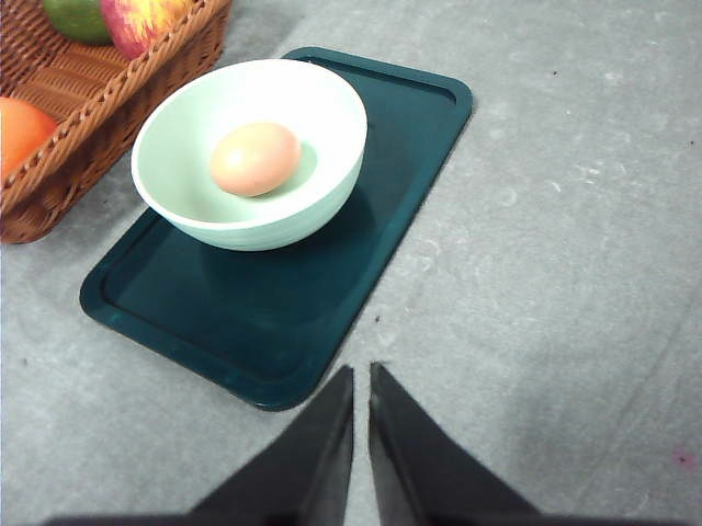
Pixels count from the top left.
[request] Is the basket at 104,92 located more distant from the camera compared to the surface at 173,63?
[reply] No
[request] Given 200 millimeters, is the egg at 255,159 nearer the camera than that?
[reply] No
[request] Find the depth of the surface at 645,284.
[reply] 276 millimeters
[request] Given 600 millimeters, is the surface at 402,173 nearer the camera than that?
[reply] Yes
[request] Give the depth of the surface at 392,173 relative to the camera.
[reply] 332 millimeters
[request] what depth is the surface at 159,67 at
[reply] 325 millimeters
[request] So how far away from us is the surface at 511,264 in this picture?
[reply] 291 millimeters
